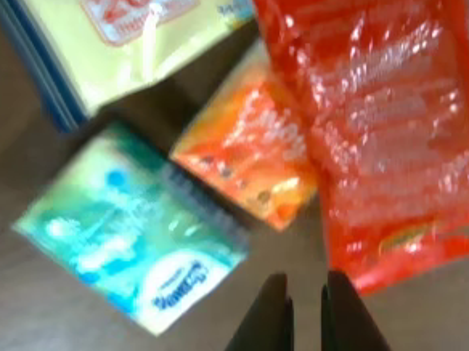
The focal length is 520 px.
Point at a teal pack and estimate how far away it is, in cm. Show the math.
Location: (122, 220)
Edges: (62, 170), (205, 294)
Apparent size = sqrt((205 - 62)^2 + (294 - 170)^2) = 189 px
Actual size: about 7.3 cm
Distance from the camera = focal length * actual size / apparent size = 520 * 7.3 / 189 = 20.1 cm
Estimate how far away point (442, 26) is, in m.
0.15
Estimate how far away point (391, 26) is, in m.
0.15
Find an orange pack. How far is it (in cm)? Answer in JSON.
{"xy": [240, 146], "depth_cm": 18.8}
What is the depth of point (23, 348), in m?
0.24
